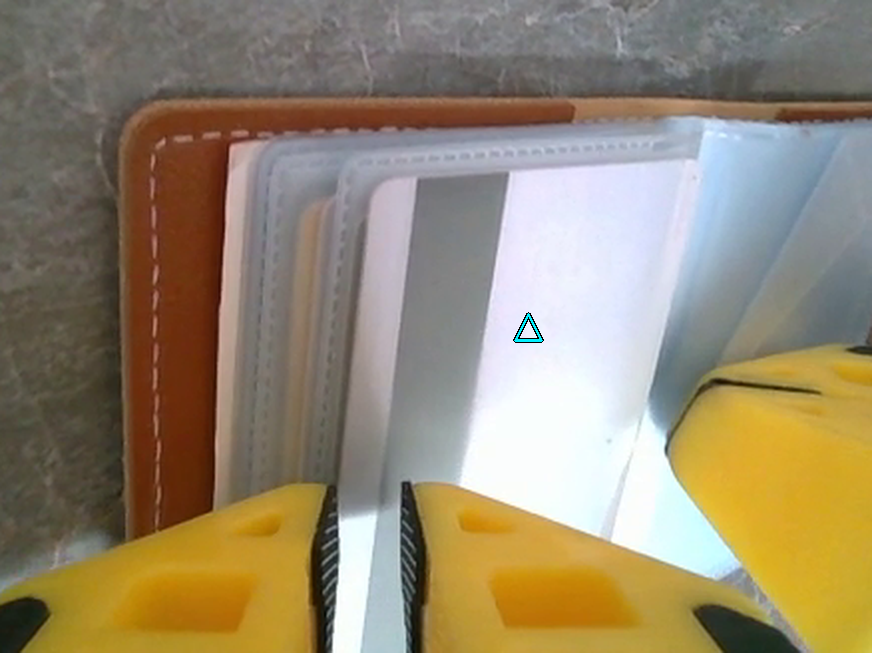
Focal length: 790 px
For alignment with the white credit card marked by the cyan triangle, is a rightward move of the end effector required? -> yep
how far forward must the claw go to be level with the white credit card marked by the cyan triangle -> 1.7 centimetres
